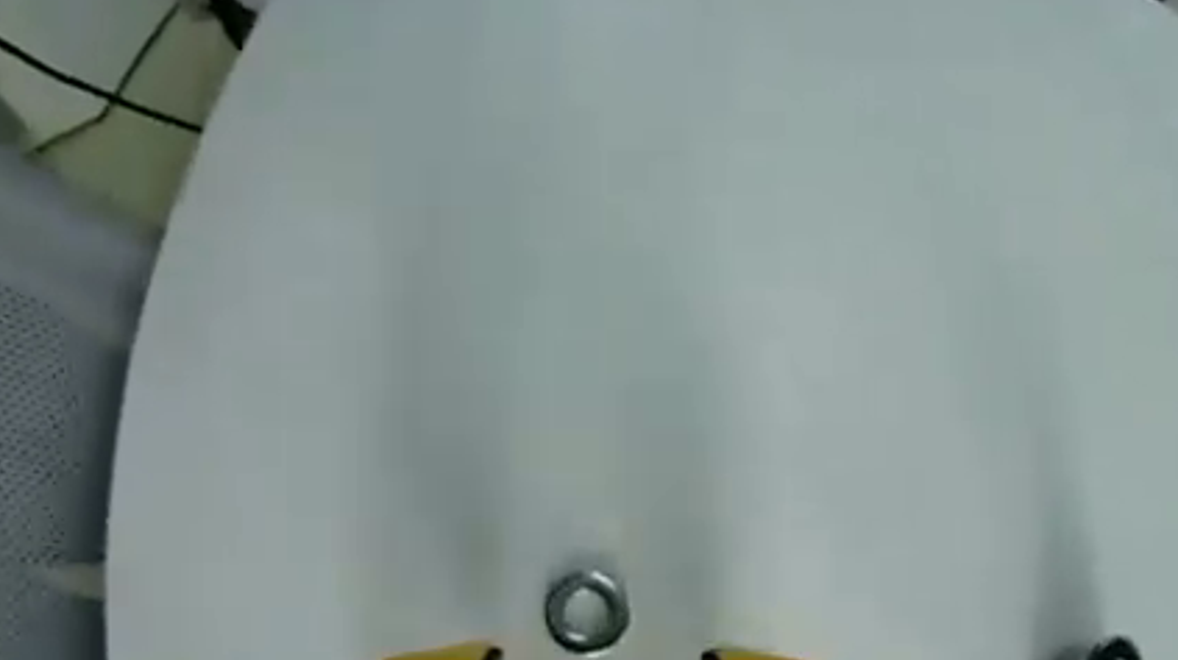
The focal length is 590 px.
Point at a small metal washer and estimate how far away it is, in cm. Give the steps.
Position in the image: (583, 636)
Endpoints: (544, 611), (627, 611)
Size in pixels = 627 - 544 = 83 px
Real size ≈ 1.9 cm
Depth = focal length × real size / size in pixels = 590 × 1.9 / 83 = 13.5 cm
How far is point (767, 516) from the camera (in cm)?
13.3
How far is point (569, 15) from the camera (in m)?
0.199
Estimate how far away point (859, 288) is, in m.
0.151
